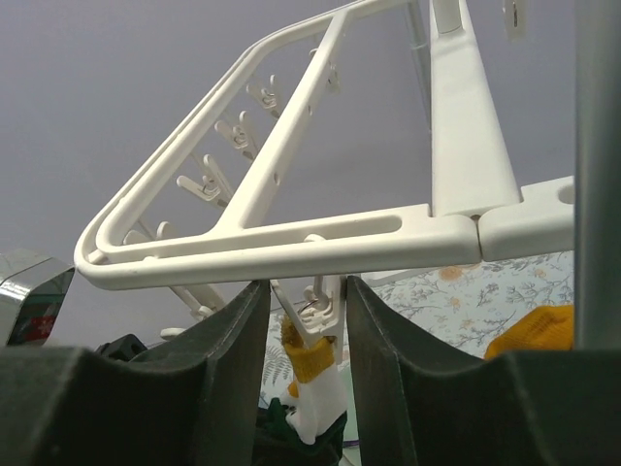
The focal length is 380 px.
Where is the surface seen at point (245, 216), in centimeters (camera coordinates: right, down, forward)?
(-2.7, -0.9, 15.5)

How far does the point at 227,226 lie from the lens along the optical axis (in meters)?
0.152

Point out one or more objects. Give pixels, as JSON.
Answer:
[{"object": "white hanger", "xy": [291, 238]}]

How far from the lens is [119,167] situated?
61.1cm

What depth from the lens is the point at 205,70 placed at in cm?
52.8

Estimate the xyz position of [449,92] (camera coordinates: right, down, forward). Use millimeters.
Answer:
(61, -63, 166)

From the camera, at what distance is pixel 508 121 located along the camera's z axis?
0.572 meters

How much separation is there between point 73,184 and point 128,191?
513 mm

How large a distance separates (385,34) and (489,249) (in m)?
0.492

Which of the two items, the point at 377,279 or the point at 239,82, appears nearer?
the point at 239,82

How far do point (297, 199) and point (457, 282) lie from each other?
30.9cm

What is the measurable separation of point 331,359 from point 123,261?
9.8 cm

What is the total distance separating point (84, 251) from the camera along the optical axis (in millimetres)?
171

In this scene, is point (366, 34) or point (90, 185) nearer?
point (366, 34)

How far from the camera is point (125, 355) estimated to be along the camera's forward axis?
17.9 cm

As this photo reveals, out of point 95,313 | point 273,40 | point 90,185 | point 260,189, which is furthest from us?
point 95,313

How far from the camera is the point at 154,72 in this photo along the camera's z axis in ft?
1.733

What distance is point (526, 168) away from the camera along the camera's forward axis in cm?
61.8
